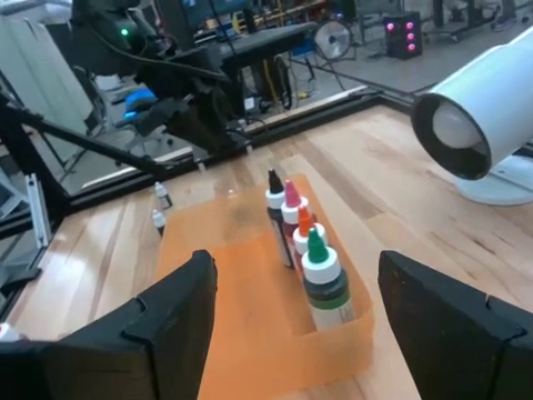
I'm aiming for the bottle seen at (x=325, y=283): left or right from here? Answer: The bottle seen at (x=325, y=283) lies to the gripper's right.
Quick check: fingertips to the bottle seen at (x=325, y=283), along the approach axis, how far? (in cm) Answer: The forward offset of the bottle seen at (x=325, y=283) from the gripper's fingertips along the gripper's axis is 13.2 centimeters.
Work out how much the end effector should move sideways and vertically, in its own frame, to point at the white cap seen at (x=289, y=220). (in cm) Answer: In gripper coordinates, pointing the fingers straight at the white cap seen at (x=289, y=220) calls for a shift of 1.2 centimeters right and 8.0 centimeters down.
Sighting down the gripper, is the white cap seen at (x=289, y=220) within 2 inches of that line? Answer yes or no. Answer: no
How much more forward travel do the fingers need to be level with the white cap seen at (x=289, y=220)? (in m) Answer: Counting only the direction the gripper points, the white cap seen at (x=289, y=220) is ahead of the jaw tips by 0.217 meters.
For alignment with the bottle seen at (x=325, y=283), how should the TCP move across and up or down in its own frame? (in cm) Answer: Aligning the claw with the bottle seen at (x=325, y=283) in the gripper's own frame takes 3.4 centimeters right and 9.3 centimeters down.
